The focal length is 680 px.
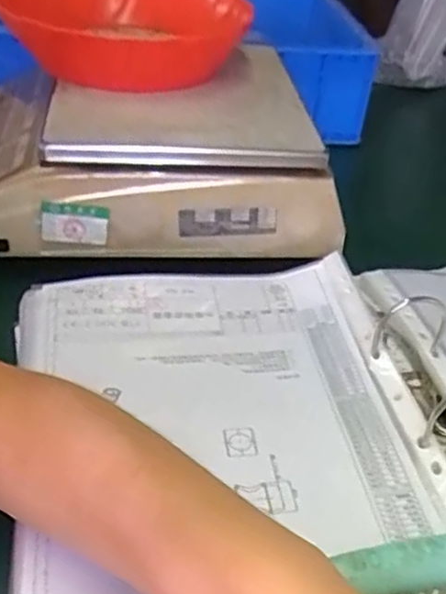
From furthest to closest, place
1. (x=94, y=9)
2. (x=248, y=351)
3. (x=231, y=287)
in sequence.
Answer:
(x=94, y=9), (x=231, y=287), (x=248, y=351)

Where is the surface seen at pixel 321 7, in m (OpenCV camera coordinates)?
(0.115, -0.333, 0.813)

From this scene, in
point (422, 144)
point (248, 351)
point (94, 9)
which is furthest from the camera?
point (422, 144)

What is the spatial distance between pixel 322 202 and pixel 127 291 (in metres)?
0.161

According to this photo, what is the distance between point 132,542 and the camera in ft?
0.832

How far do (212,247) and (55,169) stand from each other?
0.124 metres

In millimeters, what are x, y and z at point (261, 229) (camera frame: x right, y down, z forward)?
(30, -51, 528)

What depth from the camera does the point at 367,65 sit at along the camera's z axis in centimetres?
71.4

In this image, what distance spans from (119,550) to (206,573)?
52 mm

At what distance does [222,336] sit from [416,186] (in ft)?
1.906

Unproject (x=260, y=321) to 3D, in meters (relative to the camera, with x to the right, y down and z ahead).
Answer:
(0.026, 0.017, 0.481)

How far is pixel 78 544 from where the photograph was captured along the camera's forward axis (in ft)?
0.938

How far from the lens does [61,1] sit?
2.003ft

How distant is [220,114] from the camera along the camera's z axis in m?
0.531

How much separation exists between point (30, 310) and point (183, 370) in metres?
0.117

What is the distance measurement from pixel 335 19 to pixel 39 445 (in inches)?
25.56

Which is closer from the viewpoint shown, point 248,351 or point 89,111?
point 248,351

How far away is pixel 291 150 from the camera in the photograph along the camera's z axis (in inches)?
19.42

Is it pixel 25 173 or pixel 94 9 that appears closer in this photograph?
pixel 25 173

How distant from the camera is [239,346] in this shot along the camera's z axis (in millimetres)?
461

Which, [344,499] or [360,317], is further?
[360,317]

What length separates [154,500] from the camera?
254 mm

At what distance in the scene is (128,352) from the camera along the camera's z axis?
44.7cm
